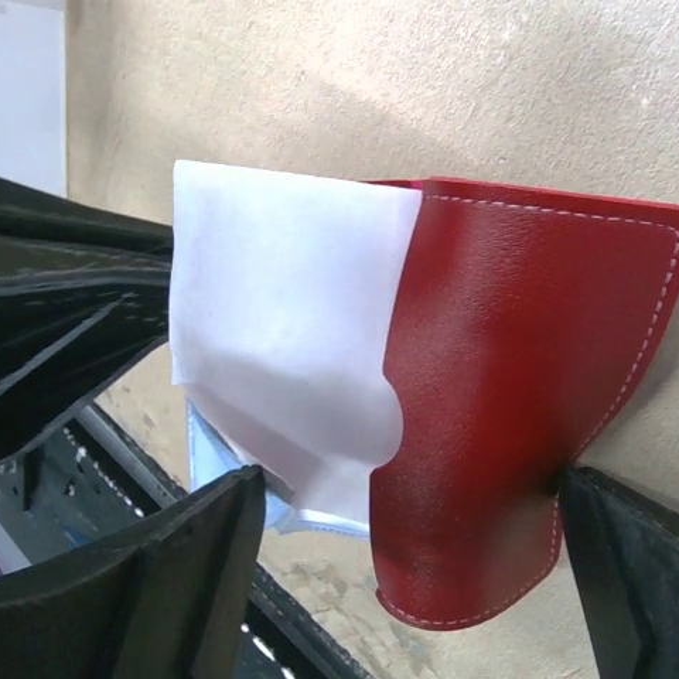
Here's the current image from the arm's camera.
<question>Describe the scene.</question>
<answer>A red, leather-like holder with pale stitching lies on a beige, speckled surface, with a white sheet and a light blue piece beside it. Black gripper fingers reach in from the bottom edge. Another dark object comes in from the left, and part of a white item shows in the top-left corner.</answer>
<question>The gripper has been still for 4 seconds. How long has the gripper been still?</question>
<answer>4 seconds</answer>
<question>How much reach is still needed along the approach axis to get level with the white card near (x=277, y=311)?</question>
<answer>about 2.4cm</answer>
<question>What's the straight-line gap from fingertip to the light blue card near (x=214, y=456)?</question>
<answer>about 5.2cm</answer>
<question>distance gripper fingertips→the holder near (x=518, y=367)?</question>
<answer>about 4.6cm</answer>
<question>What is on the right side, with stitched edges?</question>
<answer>A red leather-like holder</answer>
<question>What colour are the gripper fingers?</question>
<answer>Black</answer>
